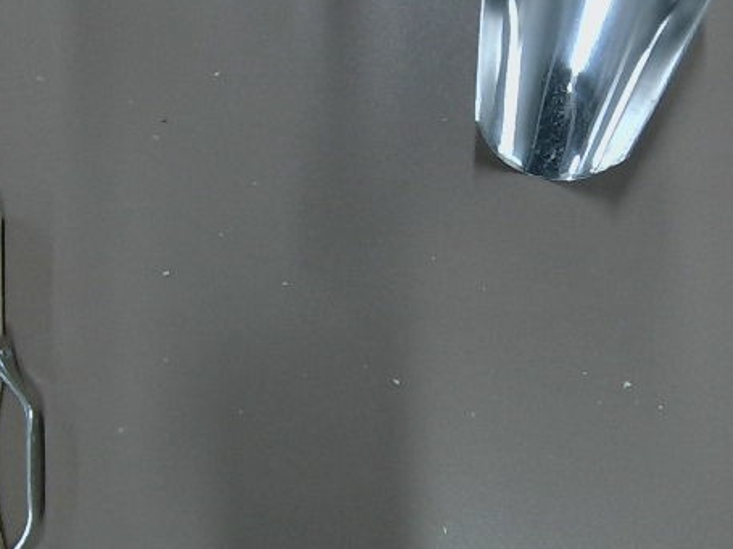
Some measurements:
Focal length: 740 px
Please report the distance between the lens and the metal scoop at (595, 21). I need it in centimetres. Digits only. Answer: 30.8
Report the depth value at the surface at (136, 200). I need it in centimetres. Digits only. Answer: 36.1
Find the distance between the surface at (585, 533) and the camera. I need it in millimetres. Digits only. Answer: 327
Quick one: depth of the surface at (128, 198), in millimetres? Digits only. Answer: 361
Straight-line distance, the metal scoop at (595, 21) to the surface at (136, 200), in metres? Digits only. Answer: 0.223
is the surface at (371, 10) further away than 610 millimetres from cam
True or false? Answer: false
